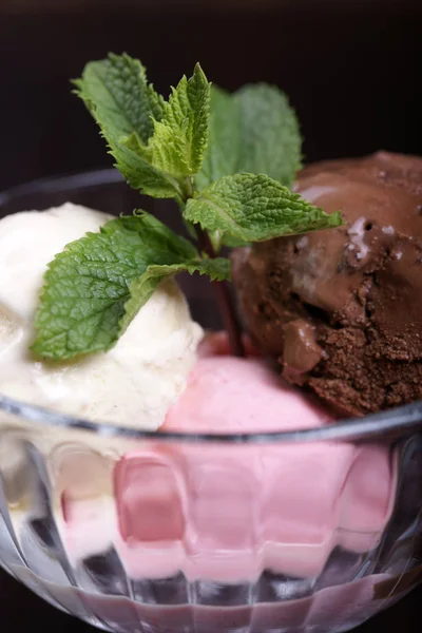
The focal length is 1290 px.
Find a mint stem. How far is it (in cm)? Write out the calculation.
Pixel: (224, 300)
Opposite edges: (198, 225), (242, 357)
Apparent span = sqrt((242 - 198)^2 + (357 - 225)^2) = 139 px
True span: about 2.7 cm
Depth = focal length * true span / apparent span = 1290 * 2.7 / 139 = 25.1 cm
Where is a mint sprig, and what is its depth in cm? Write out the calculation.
Pixel: (188, 170)
Opposite edges: (49, 358), (264, 85)
Apparent span = sqrt((264 - 49)^2 + (358 - 85)^2) = 347 px
True span: about 5.9 cm
Depth = focal length * true span / apparent span = 1290 * 5.9 / 347 = 21.9 cm
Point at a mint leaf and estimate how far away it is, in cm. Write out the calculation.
Pixel: (108, 284)
Opposite edges: (32, 347), (177, 235)
Apparent span = sqrt((177 - 32)^2 + (347 - 235)^2) = 183 px
True span: about 3.0 cm
Depth = focal length * true span / apparent span = 1290 * 3.0 / 183 = 21.1 cm
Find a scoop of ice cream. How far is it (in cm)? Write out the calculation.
Pixel: (236, 485)
Opposite edges: (65, 514), (395, 463)
Apparent span = sqrt((395 - 65)^2 + (514 - 463)^2) = 334 px
True span: about 5.1 cm
Depth = focal length * true span / apparent span = 1290 * 5.1 / 334 = 19.7 cm
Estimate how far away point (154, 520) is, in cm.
19.7
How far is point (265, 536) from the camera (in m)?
0.197
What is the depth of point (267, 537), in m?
0.197
